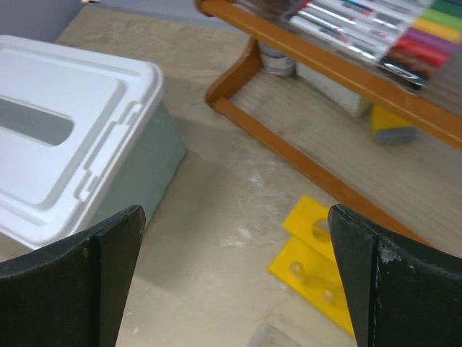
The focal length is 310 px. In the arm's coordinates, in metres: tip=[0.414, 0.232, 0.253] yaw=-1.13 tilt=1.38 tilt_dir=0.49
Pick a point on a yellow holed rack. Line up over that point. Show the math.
Yellow holed rack: pixel (304, 265)
Where the gripper would land: (282, 284)
Error right in the picture: about 0.026 m
Error up in the picture: about 0.017 m
Picture right, in the arm's axes = (cos(yaw), sin(yaw)) = (cos(-1.13), sin(-1.13)) = (0.427, -0.904)
Picture up, in the arm's axes = (-sin(yaw), cos(yaw)) = (0.904, 0.427)
Move = error right * picture right + error up * picture up = 0.026 * (0.427, -0.904) + 0.017 * (0.904, 0.427) = (0.026, -0.016) m
Goal = tip + move = (0.414, 0.232) + (0.026, -0.016) = (0.440, 0.216) m
Length of the move = sqrt(0.026^2 + (-0.016)^2) = 0.031 m
Lined up before moving (within 0.02 m)? 0.031 >= 0.02, so no
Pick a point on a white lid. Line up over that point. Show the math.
White lid: pixel (38, 117)
Where the gripper would land: (282, 284)
Error right in the picture: about -0.226 m
Error up in the picture: about 0.147 m
Picture right, in the arm's axes = (cos(yaw), sin(yaw)) = (cos(-1.13), sin(-1.13)) = (0.427, -0.904)
Picture up, in the arm's axes = (-sin(yaw), cos(yaw)) = (0.904, 0.427)
Move = error right * picture right + error up * picture up = -0.226 * (0.427, -0.904) + 0.147 * (0.904, 0.427) = (0.036, 0.267) m
Goal = tip + move = (0.414, 0.232) + (0.036, 0.267) = (0.450, 0.499) m
Length of the move = sqrt(0.036^2 + 0.267^2) = 0.269 m
Lined up before moving (within 0.02 m)? 0.269 >= 0.02, so no
